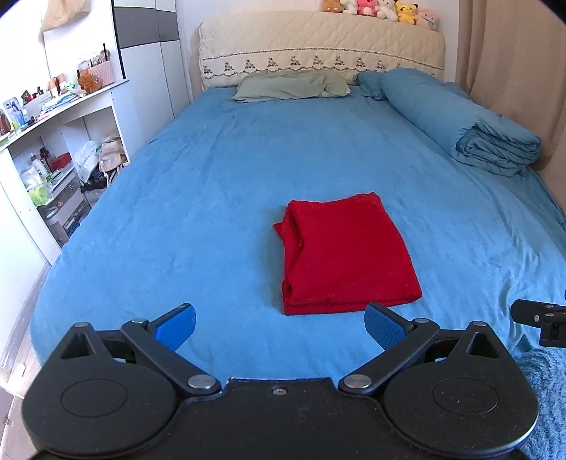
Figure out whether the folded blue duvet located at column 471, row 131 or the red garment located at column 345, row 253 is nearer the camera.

The red garment

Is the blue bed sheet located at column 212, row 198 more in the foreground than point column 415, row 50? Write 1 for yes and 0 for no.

1

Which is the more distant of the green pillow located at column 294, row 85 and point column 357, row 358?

The green pillow located at column 294, row 85

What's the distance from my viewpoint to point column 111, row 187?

Approx. 67.0 centimeters

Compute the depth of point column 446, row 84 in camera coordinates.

Approx. 105.8 centimeters

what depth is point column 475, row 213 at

Approx. 53.8 centimeters

